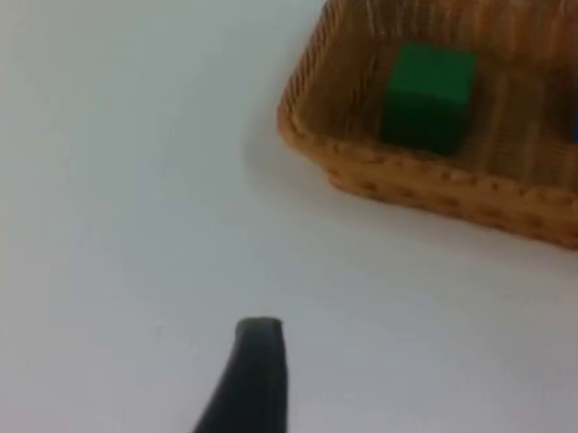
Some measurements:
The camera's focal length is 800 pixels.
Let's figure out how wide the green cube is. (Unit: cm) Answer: 4.7
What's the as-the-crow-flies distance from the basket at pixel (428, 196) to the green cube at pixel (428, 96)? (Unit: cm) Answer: 6.0
